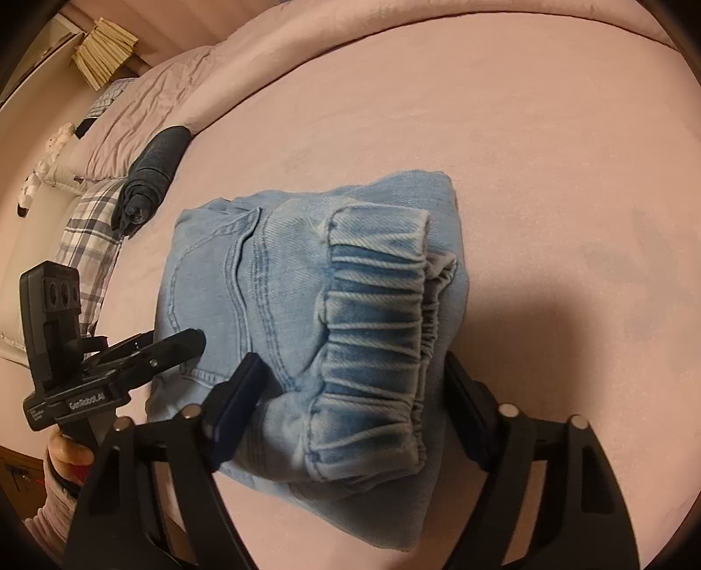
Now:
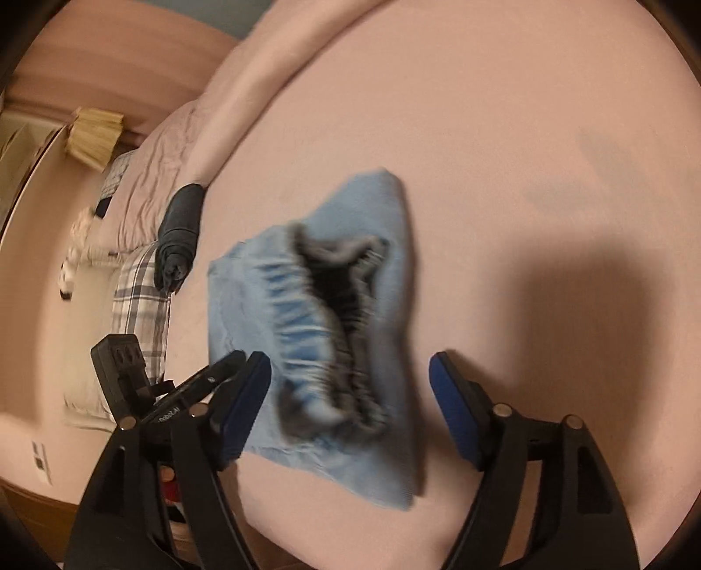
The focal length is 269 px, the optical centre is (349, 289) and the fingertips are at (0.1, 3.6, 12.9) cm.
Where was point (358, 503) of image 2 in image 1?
[329, 534]
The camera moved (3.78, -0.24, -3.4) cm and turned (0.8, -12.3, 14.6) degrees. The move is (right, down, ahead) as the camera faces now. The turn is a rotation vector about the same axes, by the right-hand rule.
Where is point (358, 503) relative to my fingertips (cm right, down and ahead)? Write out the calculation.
In image 1: (329, 534)
Lens distortion: too large to triangulate
Depth by eye ~ 13.0 cm
Right of the camera ~ 0.5 cm
Down from the camera ~ 13.5 cm
Offset = (right, down, depth) - fingertips = (0.5, 13.5, 13.0) - (0.1, 3.6, 12.9) = (0.4, 9.9, 0.1) cm
Is that point where the fingertips would close? no
